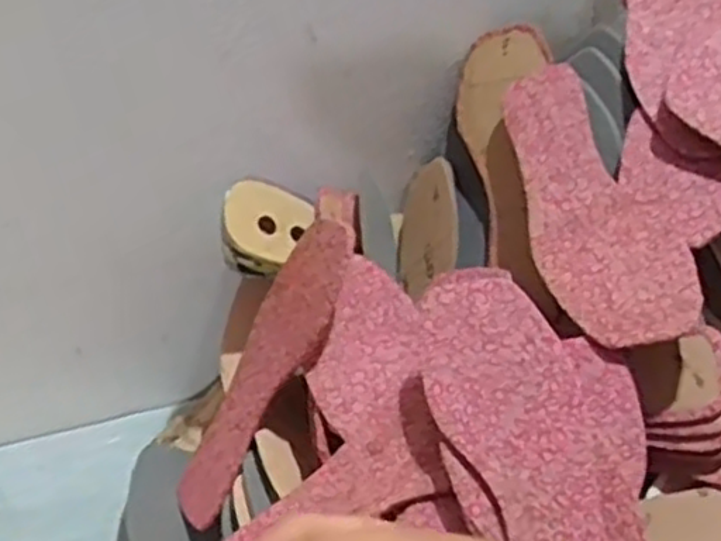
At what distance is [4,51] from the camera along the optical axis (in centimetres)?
58.8

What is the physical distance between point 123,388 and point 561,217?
0.406 m

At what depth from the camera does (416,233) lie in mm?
747

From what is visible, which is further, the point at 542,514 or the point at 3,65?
the point at 3,65

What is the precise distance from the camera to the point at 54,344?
74.8 centimetres

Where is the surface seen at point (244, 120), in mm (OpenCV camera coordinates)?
(-85, -110, 678)

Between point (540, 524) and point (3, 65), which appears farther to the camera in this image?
point (3, 65)

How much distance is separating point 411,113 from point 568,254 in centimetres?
23.5

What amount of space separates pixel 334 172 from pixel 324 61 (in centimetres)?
9.4

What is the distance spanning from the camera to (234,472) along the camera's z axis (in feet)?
2.119

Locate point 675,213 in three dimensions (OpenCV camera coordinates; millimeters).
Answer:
(196, -36, 568)

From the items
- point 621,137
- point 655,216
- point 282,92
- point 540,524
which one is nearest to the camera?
point 540,524

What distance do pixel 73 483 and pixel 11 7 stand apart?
1.221ft

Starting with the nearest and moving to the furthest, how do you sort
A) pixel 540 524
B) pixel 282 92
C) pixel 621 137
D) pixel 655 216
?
pixel 540 524
pixel 655 216
pixel 621 137
pixel 282 92

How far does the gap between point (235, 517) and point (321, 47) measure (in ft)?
1.130

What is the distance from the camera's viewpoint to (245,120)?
0.679 m

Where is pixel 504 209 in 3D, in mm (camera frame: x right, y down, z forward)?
(103, -44, 654)

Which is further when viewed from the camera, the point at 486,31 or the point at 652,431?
the point at 486,31

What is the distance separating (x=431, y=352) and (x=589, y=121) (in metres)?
0.208

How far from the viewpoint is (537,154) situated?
0.630 m

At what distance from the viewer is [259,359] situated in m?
0.664

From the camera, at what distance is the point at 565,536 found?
1.620ft

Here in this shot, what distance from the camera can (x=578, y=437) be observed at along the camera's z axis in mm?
511
